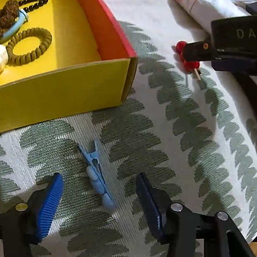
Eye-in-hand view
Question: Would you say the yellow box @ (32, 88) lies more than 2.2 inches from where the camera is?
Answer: yep

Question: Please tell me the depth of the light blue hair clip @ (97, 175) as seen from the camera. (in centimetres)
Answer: approximately 11.5 centimetres

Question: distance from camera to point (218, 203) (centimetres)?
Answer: approximately 14.4 centimetres

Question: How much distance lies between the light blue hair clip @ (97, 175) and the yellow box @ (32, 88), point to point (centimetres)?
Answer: approximately 7.5 centimetres

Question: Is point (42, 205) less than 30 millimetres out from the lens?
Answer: nope

